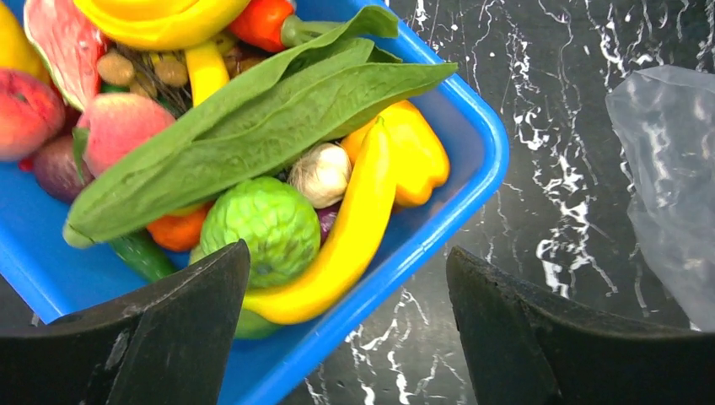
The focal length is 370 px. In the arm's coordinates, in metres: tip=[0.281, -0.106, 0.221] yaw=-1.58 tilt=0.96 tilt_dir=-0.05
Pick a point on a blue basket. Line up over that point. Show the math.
Blue basket: at (66, 278)
Where the gripper would land: (341, 246)
Offset right in the picture ≈ -0.186 m
Offset up in the picture ≈ -0.023 m
Picture right, in the arm's axes = (cos(yaw), sin(yaw)) = (cos(-1.58), sin(-1.58)) = (-0.009, -1.000)
Picture up, in the arm's axes = (-sin(yaw), cos(yaw)) = (1.000, -0.009)
Move = offset right × picture right + offset up × picture up = -0.186 × (-0.009, -1.000) + (-0.023) × (1.000, -0.009) = (-0.021, 0.186) m
Target = tip + move = (0.281, -0.106) + (-0.021, 0.186) = (0.260, 0.080) m
Length of the move = √((-0.021)² + 0.186²) = 0.187 m
Lined up before the move (within 0.02 m)? 0.187 ≥ 0.02, so no
